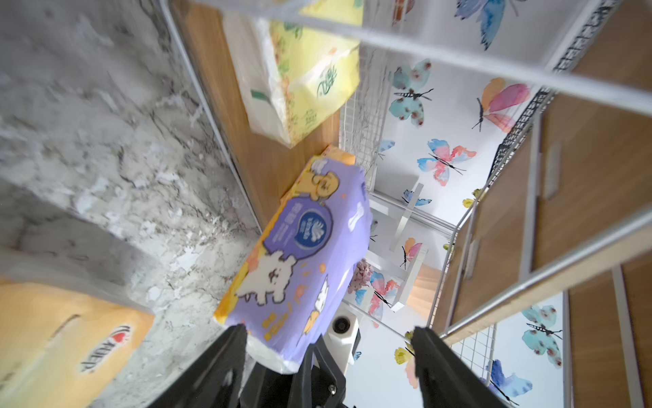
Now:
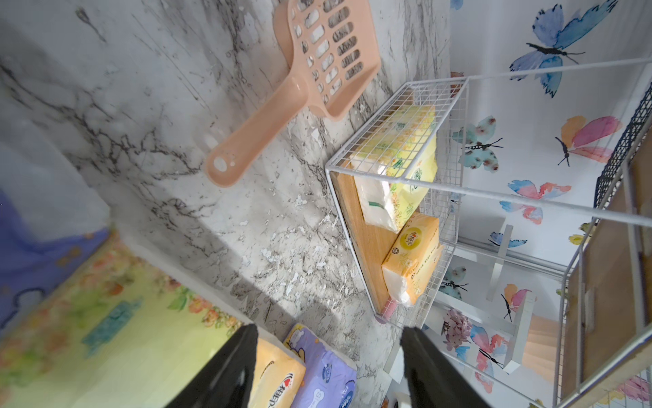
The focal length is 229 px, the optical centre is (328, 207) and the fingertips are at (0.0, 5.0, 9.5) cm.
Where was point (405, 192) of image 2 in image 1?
[307, 91]
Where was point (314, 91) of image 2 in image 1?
out of view
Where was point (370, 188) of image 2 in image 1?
[249, 63]
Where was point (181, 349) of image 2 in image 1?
out of view
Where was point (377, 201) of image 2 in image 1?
[261, 89]
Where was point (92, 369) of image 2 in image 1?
out of view
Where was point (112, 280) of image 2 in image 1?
out of view
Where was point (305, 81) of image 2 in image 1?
out of view
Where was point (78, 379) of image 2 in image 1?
out of view
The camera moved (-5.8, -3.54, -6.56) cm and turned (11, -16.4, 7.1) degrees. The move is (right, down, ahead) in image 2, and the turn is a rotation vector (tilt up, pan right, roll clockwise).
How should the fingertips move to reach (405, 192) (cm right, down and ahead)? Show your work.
Same point in image 1: (307, 91)
Lens distortion: small
Corrected for the turn = (307, 91) rotated by (-11, 16.4, -7.1) degrees = (362, 141)
Parallax in y = 141 - 192 = -51 px
Pixels from centre = 141 - 207 = -66 px
Depth = (focal length * move down - pixels from centre * move ahead) / parallax = (229 * (-3.54) - (-66) * (-6.56)) / (-51) = (-810.66 - 432.96) / (-51) = -1243.62 / (-51) = 24.4 cm
Right of the camera = (x - centre x) * depth / focal length = (405 - 328) * 24.4 / 229 = 8.2 cm
Down from the camera = (y - centre y) * depth / focal length = (192 - 207) * 24.4 / 229 = -1.6 cm
From the fingertips = (right, down, depth) - fingertips = (8.2, -1.6, 24.4) - (0.0, 5.0, 9.5) = (8.2, -6.6, 14.9) cm
Is that point where the fingertips would close? no
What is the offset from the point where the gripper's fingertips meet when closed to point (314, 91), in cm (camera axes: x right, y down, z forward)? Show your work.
Same point in image 1: out of view, so can't triangulate
Depth ≈ 17.2 cm
Right of the camera ≈ -1.1 cm
Down from the camera ≈ -8.2 cm
From the fingertips = (right, down, depth) - fingertips = (-1.1, -8.2, 17.2) - (0.0, 5.0, 9.5) = (-1.1, -13.2, 7.7) cm
Is that point where the fingertips would close? no
